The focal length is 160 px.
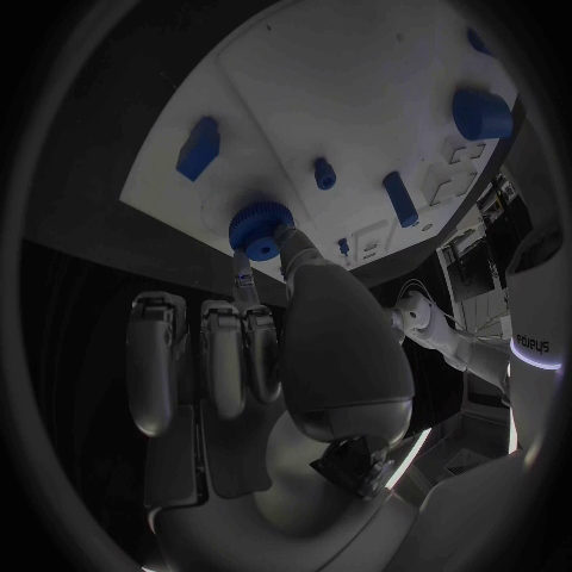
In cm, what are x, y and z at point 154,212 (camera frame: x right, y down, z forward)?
(-11.4, -5.2, 11.1)

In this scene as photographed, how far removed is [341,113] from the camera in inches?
2.63

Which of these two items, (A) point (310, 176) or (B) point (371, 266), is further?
(B) point (371, 266)

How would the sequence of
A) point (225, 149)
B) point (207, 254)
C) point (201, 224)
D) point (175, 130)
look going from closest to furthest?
point (175, 130)
point (225, 149)
point (201, 224)
point (207, 254)

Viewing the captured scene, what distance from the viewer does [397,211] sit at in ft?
0.35

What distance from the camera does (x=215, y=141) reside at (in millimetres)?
64

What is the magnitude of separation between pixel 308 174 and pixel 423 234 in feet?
1.02

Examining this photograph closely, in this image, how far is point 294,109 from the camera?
0.06m

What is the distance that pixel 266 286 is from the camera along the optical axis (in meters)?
0.34

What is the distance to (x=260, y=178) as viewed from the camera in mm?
115

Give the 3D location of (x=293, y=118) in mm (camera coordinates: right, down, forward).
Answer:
(6, -72, 68)

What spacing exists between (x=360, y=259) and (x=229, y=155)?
27.7 cm

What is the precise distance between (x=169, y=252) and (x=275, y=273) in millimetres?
173

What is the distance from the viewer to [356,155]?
0.302ft

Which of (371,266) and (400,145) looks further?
(371,266)

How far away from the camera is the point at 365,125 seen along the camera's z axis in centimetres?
7.2

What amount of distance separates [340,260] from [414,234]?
0.15m
